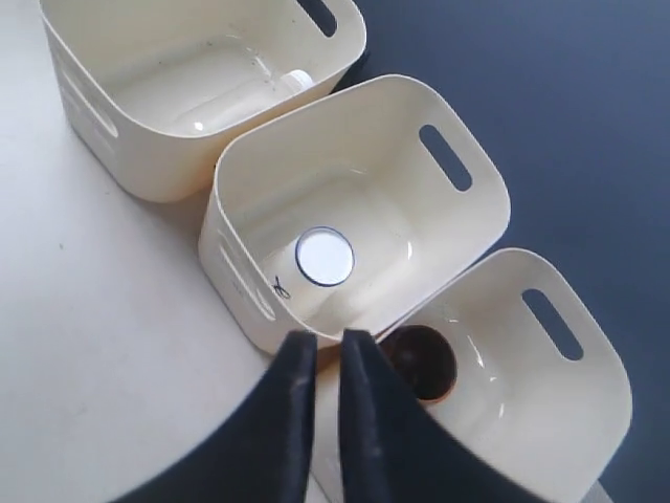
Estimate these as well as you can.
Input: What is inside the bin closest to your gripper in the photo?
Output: A dark brown, round, cup-like object
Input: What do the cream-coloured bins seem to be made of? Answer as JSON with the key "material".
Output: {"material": "plastic"}
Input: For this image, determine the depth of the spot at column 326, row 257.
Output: approximately 43.0cm
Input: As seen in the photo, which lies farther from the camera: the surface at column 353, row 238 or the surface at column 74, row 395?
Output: the surface at column 353, row 238
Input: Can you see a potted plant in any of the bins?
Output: No, there is no potted plant in any of the bins.
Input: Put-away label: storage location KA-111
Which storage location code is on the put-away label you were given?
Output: The storage location code is KA-111.
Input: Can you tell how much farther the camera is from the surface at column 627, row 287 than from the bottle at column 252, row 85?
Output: approximately 20.0cm
